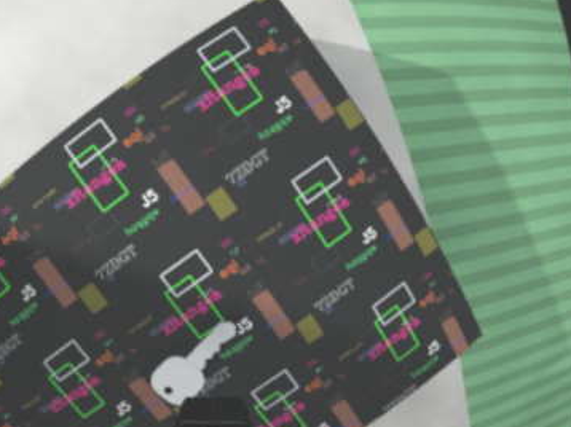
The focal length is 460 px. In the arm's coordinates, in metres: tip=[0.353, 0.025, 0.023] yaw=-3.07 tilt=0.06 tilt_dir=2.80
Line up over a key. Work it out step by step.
Key: pixel (190, 365)
Where the gripper would land: (205, 355)
Offset right in the image: about -0.006 m
Offset up in the image: about -0.005 m
Image right, in the arm's axes = (cos(yaw), sin(yaw)) = (cos(-3.07), sin(-3.07)) = (-0.997, -0.072)
Image up, in the arm's axes = (-sin(yaw), cos(yaw)) = (0.072, -0.997)
Move = offset right * image right + offset up * image up = -0.006 * (-0.997, -0.072) + (-0.005) * (0.072, -0.997) = (0.006, 0.005) m
Goal = tip + move = (0.353, 0.025) + (0.006, 0.005) = (0.359, 0.030) m
Length of the move = sqrt(0.006^2 + 0.005^2) = 0.008 m
Lined up to begin with (within 0.02 m)? 0.008 < 0.02, so yes
